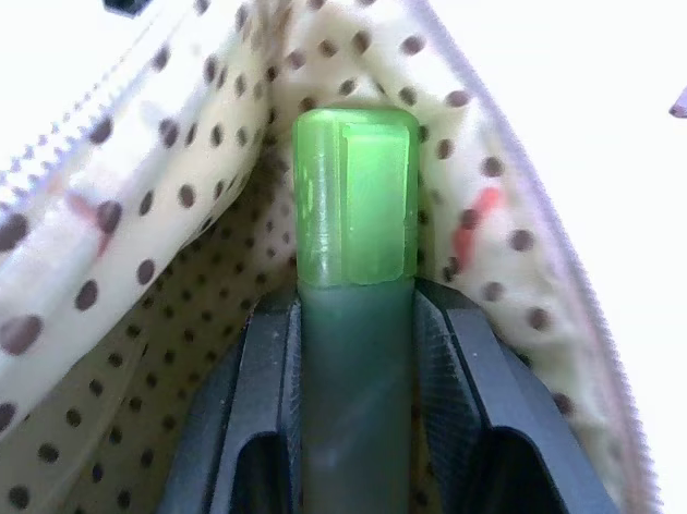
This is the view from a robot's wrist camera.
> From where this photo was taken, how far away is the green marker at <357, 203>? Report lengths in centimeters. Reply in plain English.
About 8.2 centimeters.
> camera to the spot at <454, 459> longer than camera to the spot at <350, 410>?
No
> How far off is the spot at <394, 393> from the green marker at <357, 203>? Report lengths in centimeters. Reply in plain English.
It's about 4.1 centimeters.
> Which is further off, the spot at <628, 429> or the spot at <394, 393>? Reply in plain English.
The spot at <394, 393>, by depth.
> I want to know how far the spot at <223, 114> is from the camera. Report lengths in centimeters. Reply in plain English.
Estimated at 8.5 centimeters.
